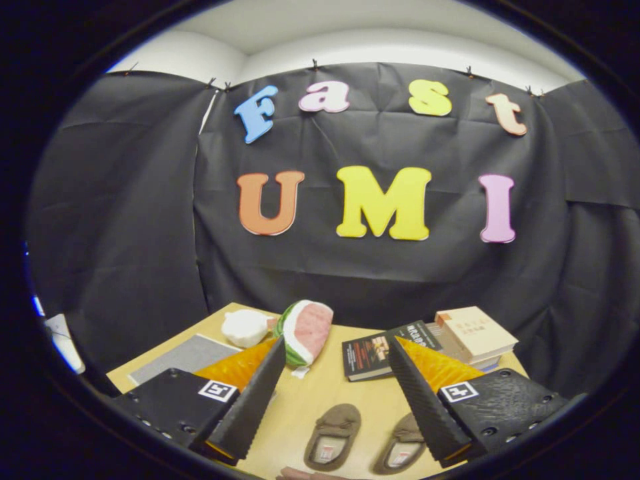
Compute the depth of the dark book at x=380, y=350 in camera coordinates. Use centimeters. Digits only.
48.4
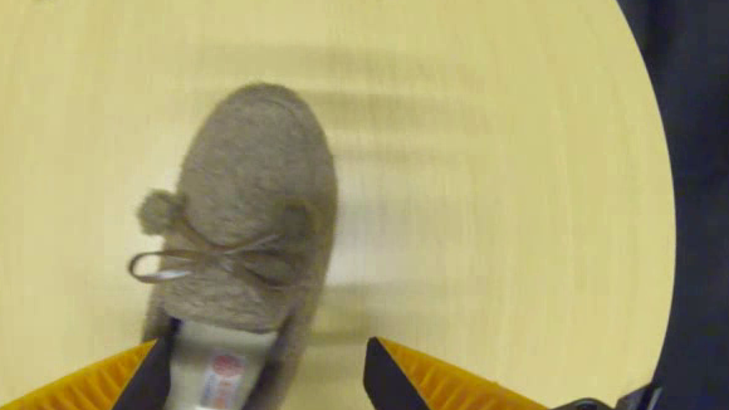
Compute the depth of point x=215, y=234 in camera coordinates. Use centimeters. Digits only.
15.7
